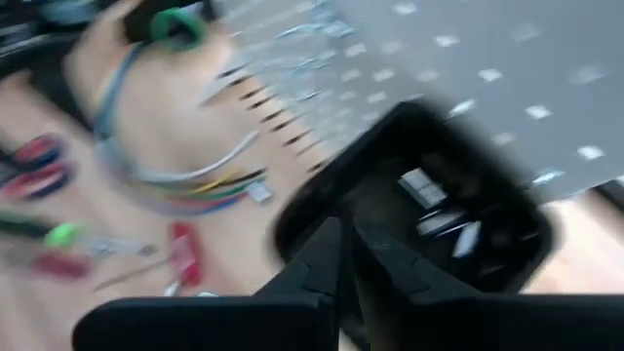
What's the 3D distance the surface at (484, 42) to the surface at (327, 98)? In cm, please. about 14.8 cm
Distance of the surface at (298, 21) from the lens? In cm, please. about 22.5 cm
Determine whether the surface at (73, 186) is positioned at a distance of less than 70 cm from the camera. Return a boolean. true
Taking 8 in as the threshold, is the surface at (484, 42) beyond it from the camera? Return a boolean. false
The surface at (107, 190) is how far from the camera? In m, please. about 0.394 m
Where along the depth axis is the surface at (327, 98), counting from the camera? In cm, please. about 26.7 cm
